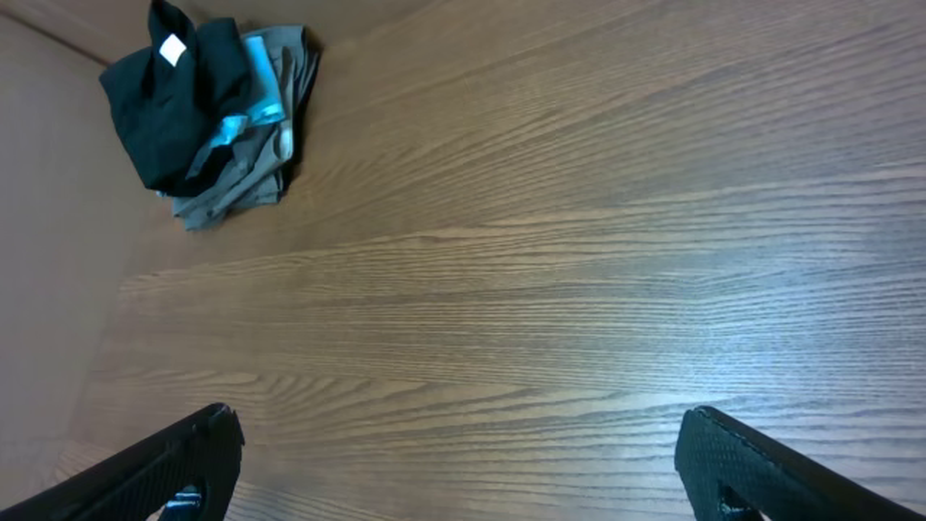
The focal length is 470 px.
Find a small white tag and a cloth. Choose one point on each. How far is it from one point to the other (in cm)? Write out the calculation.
Small white tag: pixel (171, 48), depth ≈ 63.7 cm
Cloth: pixel (175, 91), depth ≈ 61.7 cm
Difference across the image ≈ 6.9 cm
Depth difference = 63.7 - 61.7 = 2.0 cm
Total distance = √(difference across the image² + depth difference²) = √(6.9² + 2.0²) = 7.2 cm
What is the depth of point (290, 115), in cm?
68.6
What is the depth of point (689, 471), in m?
0.091
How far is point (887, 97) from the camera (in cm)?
33.9
